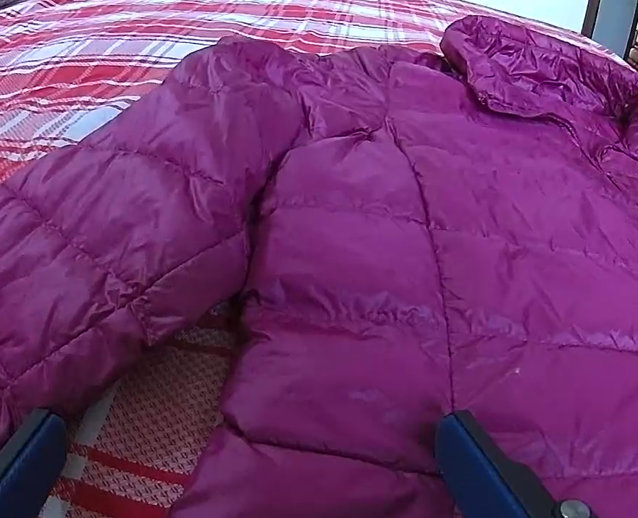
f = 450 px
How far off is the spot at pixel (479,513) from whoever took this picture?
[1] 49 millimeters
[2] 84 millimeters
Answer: [2]
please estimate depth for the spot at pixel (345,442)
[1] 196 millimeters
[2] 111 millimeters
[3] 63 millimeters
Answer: [2]
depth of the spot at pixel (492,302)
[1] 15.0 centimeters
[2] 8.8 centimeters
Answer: [1]
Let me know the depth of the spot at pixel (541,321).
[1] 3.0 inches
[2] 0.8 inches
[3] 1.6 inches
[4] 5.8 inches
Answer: [4]
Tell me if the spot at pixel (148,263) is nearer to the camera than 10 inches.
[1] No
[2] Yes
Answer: [2]
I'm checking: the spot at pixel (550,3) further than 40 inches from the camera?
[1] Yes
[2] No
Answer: [1]
